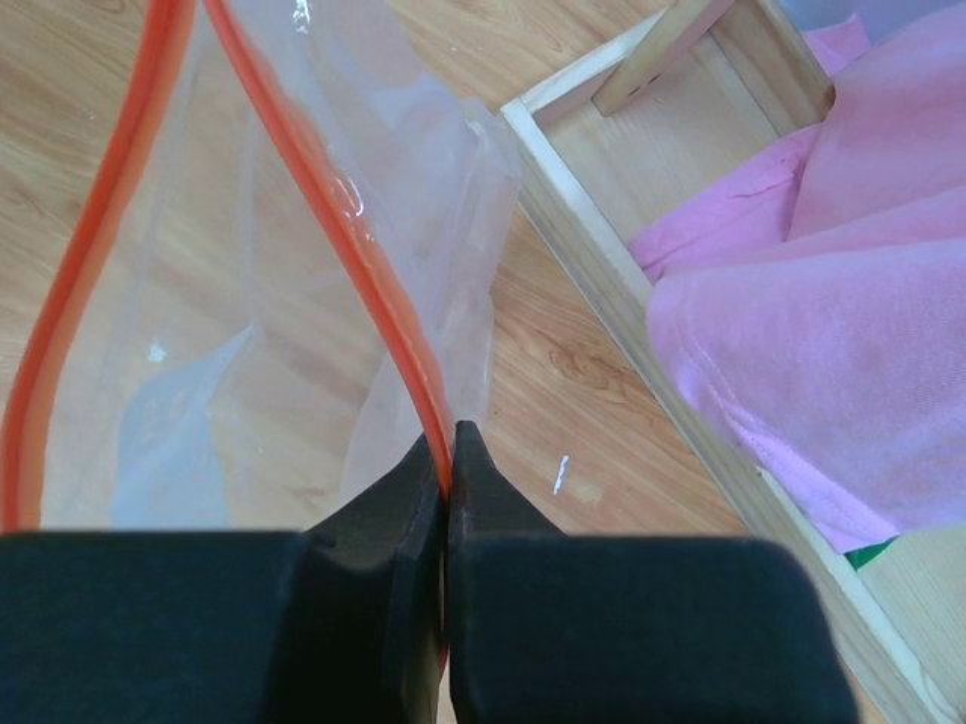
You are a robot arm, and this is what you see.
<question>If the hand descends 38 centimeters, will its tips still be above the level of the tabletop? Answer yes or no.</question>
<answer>No</answer>
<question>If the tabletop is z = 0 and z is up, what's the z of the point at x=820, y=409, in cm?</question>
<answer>22.5 centimeters</answer>
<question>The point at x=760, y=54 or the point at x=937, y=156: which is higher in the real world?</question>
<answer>The point at x=937, y=156</answer>
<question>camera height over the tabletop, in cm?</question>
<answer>36.1 centimeters</answer>
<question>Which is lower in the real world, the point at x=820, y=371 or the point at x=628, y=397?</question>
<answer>The point at x=628, y=397</answer>
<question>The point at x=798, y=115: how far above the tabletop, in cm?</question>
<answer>2.9 centimeters</answer>
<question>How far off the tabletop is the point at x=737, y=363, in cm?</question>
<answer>20.8 centimeters</answer>
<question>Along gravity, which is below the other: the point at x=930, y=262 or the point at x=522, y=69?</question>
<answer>The point at x=522, y=69</answer>
